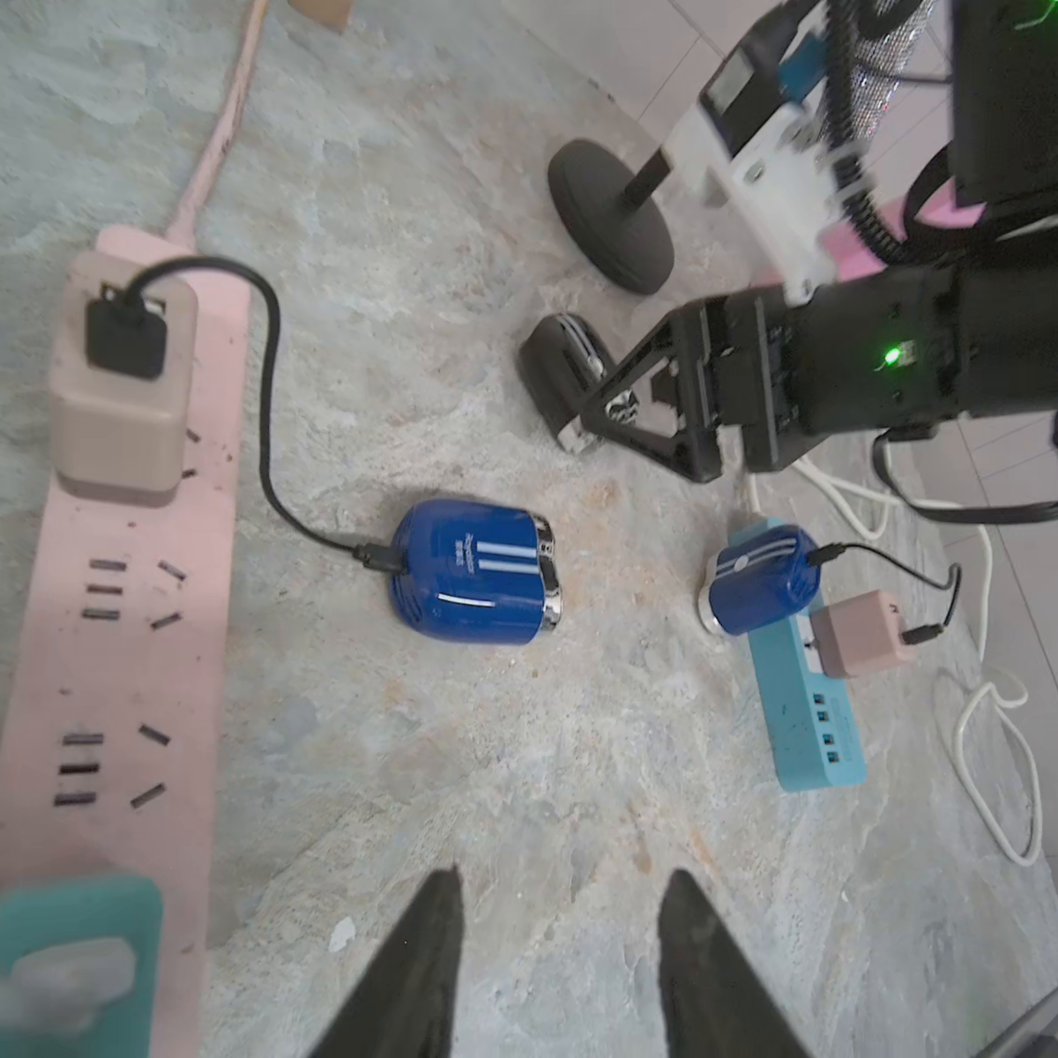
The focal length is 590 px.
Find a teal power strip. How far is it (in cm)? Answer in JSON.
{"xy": [807, 703], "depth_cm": 35.5}
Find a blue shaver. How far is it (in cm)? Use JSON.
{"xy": [477, 589], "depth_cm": 22.9}
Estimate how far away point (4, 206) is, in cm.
19.3
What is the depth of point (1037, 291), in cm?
19.1
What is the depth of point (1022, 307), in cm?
19.4
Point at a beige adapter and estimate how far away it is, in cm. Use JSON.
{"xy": [119, 416], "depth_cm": 13.2}
